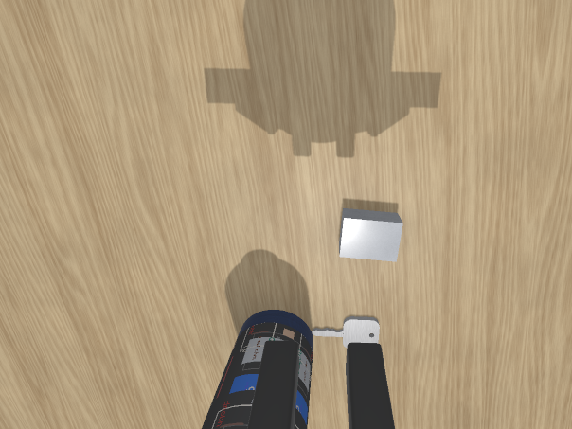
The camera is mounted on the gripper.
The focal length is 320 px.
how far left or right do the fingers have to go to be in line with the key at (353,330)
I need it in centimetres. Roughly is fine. 2 centimetres to the right.
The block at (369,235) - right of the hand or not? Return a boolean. True
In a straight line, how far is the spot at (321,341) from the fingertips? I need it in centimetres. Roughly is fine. 16 centimetres.
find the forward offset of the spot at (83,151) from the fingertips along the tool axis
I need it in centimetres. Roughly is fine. 13 centimetres.
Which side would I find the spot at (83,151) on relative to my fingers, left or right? Left.
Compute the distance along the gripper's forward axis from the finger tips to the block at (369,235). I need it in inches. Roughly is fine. 4 inches.
